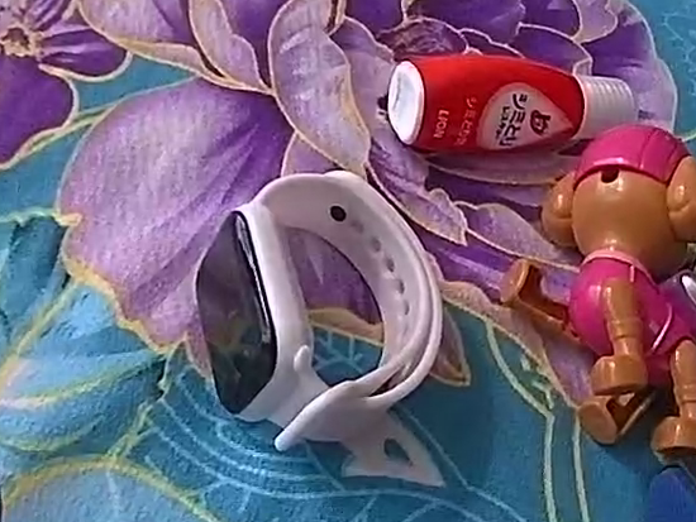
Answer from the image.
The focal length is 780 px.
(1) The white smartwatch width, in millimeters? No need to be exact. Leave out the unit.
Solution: 53
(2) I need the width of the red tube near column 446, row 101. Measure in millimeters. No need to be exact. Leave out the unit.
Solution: 25
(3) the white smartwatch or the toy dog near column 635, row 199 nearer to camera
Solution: white smartwatch
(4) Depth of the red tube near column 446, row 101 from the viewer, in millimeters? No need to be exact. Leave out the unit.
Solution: 195
